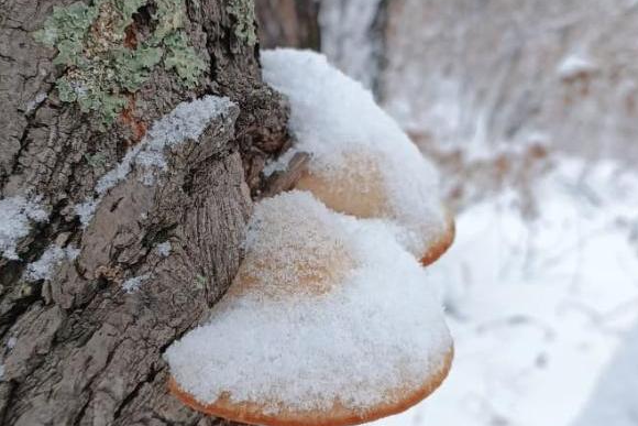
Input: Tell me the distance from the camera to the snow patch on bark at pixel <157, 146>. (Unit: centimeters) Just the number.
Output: 24.0
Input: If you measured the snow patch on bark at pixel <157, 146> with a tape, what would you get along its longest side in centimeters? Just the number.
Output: 6.5
